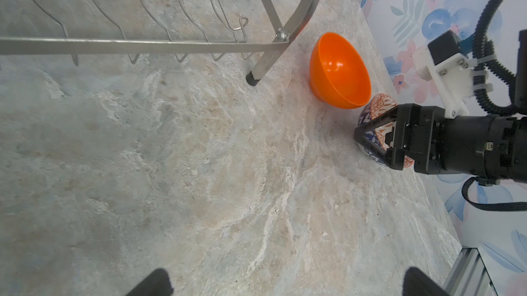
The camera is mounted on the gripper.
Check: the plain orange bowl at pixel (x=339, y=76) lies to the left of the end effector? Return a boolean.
False

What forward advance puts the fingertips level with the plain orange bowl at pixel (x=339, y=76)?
32.8 cm

